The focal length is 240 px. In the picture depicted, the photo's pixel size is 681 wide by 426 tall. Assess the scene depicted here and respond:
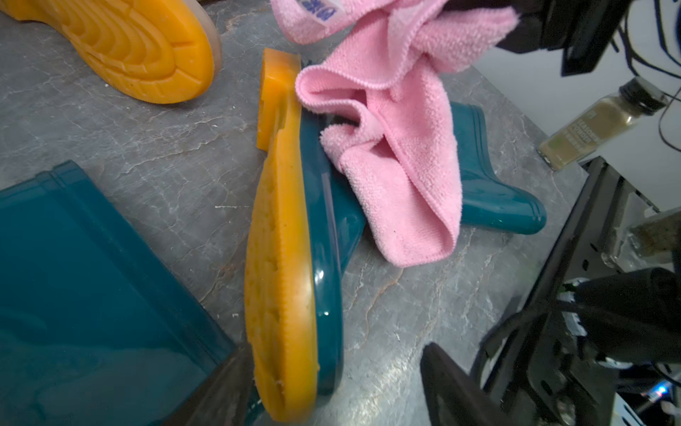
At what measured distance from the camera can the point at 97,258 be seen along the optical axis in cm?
12.7

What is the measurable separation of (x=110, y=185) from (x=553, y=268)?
1.315 ft

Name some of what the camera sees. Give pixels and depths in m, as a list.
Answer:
- spice bottle (596, 125): 0.287 m

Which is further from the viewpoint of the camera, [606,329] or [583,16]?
[606,329]

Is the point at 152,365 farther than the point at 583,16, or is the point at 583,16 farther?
the point at 152,365

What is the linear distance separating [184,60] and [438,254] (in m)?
0.21

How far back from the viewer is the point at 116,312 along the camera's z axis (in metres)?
0.12

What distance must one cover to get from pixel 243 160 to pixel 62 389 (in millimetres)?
157

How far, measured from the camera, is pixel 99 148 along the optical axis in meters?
0.17

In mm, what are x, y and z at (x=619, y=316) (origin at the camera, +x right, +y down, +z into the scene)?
(222, 74, 187)

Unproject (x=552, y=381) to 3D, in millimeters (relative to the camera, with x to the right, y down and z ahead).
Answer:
(165, 120, 182)

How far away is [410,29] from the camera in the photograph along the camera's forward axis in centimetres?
11.4

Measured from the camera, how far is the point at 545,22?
10.3 centimetres

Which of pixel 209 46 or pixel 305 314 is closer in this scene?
pixel 305 314

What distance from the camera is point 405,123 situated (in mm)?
146

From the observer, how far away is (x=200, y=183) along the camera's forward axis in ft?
0.60

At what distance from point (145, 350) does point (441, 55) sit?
0.21m

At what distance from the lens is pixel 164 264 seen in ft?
0.51
